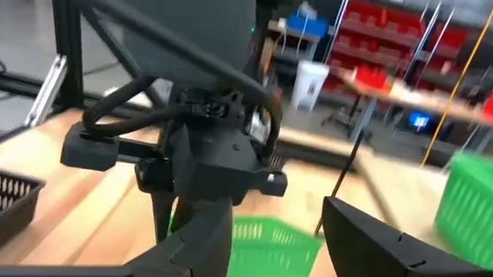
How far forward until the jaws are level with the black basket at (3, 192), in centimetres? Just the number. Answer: 19.1
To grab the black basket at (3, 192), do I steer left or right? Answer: left
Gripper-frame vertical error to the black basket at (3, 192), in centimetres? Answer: down 9.3
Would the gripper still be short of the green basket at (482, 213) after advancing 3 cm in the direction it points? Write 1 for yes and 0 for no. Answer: 1
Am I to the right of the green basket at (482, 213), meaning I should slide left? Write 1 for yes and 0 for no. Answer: 0
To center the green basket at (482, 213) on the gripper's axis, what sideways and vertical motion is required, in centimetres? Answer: right 14.3 and down 4.3
